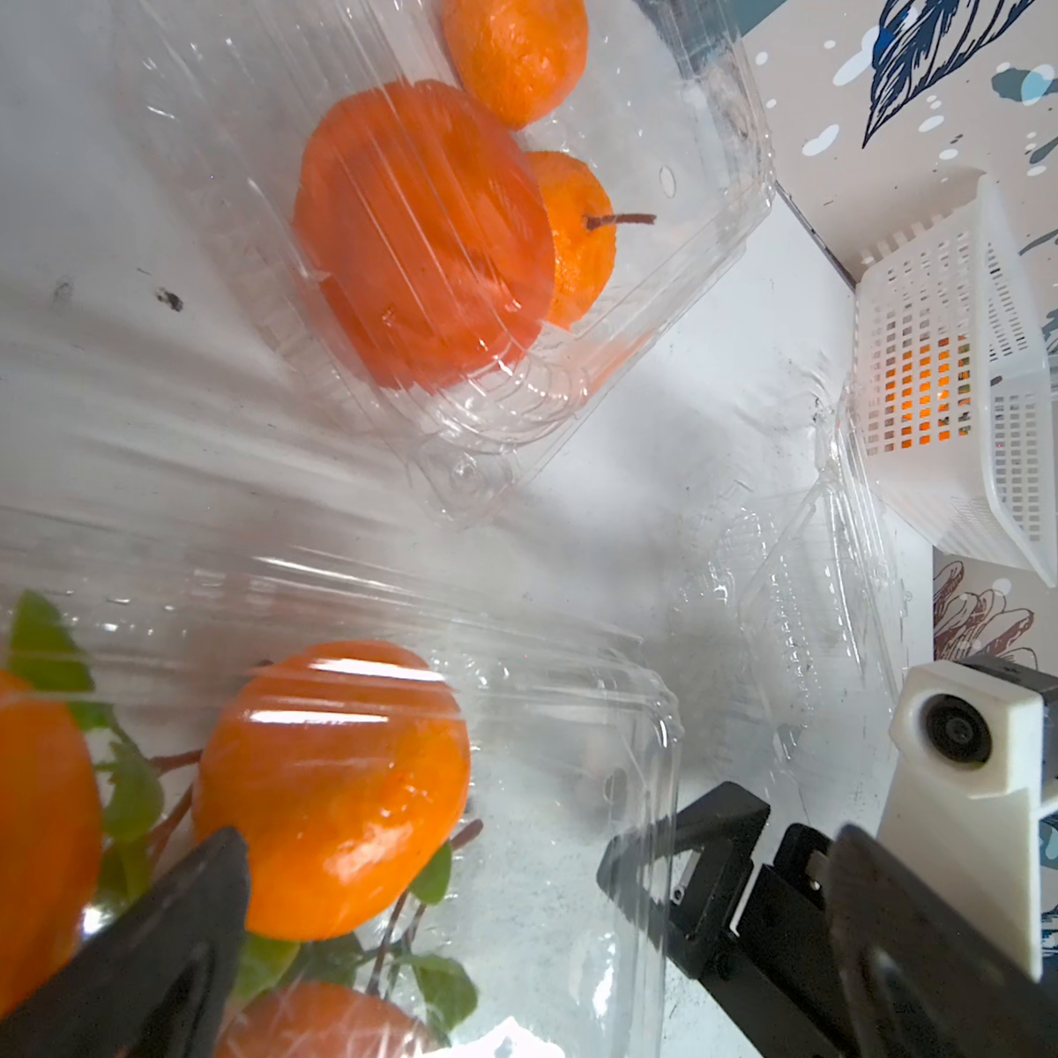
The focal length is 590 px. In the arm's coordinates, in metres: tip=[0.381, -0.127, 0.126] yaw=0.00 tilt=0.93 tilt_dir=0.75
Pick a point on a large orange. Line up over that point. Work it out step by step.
Large orange: at (421, 222)
Going straight down, the gripper lands at: (371, 780)
Error right in the picture ≈ 0.008 m
Error up in the picture ≈ 0.125 m
Picture right, in the arm's axes = (cos(yaw), sin(yaw)) = (cos(0.00), sin(0.00)) = (1.000, 0.000)
Picture up, in the arm's axes = (-sin(yaw), cos(yaw)) = (0.000, 1.000)
Move = error right × picture right + error up × picture up = 0.008 × (1.000, 0.000) + 0.125 × (0.000, 1.000) = (0.008, 0.125) m
New position = tip + move = (0.381, -0.127) + (0.008, 0.125) = (0.389, -0.002) m
Distance to move = √(0.008² + 0.125²) = 0.125 m
Lined up before moving (within 0.02 m)? 0.125 ≥ 0.02, so no
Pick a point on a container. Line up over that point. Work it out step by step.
Container: at (668, 63)
Going straight down, the gripper lands at: (371, 780)
Error right in the picture ≈ 0.214 m
Error up in the picture ≈ 0.329 m
Picture right, in the arm's axes = (cos(yaw), sin(yaw)) = (cos(0.00), sin(0.00)) = (1.000, 0.000)
Picture up, in the arm's axes = (-sin(yaw), cos(yaw)) = (0.000, 1.000)
Move = error right × picture right + error up × picture up = 0.214 × (1.000, 0.000) + 0.329 × (0.000, 1.000) = (0.214, 0.329) m
New position = tip + move = (0.381, -0.127) + (0.214, 0.329) = (0.595, 0.202) m
Distance to move = √(0.214² + 0.329²) = 0.392 m
Lined up before moving (within 0.02 m)? 0.392 ≥ 0.02, so no
